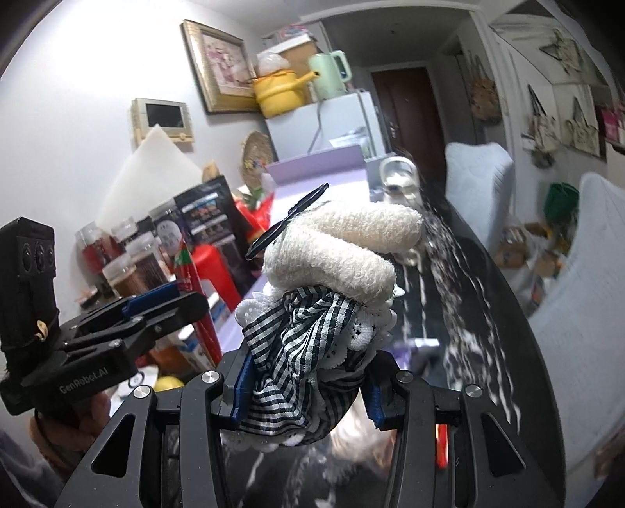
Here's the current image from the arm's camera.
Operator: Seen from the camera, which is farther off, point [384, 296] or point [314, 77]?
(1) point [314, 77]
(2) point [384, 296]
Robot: 1
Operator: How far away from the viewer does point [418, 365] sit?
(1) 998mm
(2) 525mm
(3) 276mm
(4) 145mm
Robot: 3
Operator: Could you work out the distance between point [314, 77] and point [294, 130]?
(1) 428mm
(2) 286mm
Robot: 2
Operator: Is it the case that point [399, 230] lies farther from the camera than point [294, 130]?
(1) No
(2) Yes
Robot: 1
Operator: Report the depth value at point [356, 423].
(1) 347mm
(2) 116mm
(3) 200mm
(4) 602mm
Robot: 3
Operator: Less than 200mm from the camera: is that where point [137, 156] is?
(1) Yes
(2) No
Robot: 2
